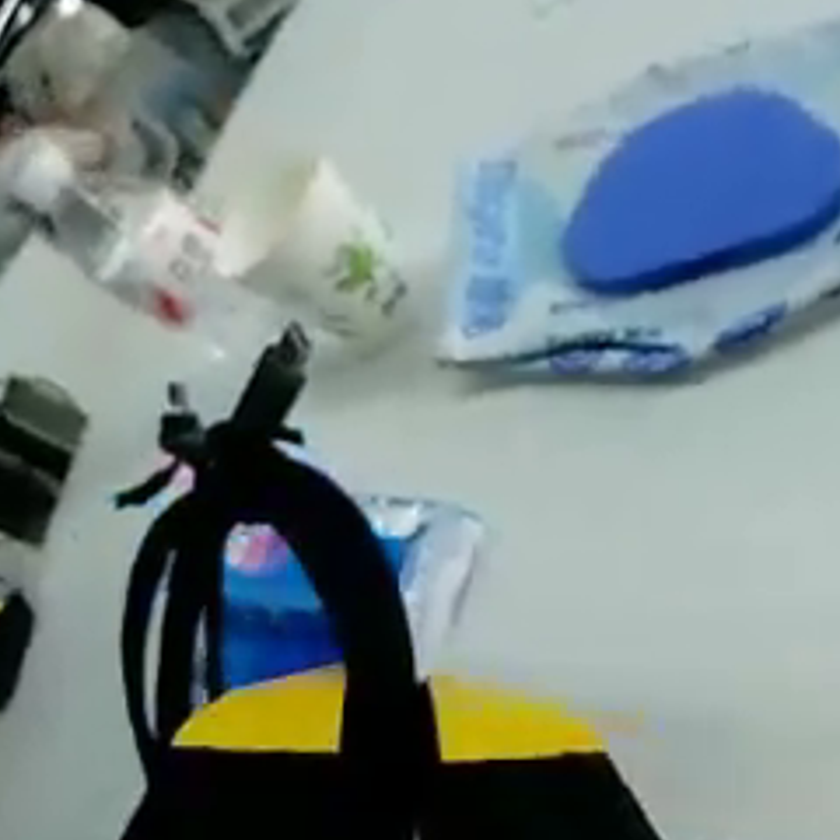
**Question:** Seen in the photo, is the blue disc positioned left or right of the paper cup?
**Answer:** right

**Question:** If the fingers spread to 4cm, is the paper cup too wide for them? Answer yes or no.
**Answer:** yes

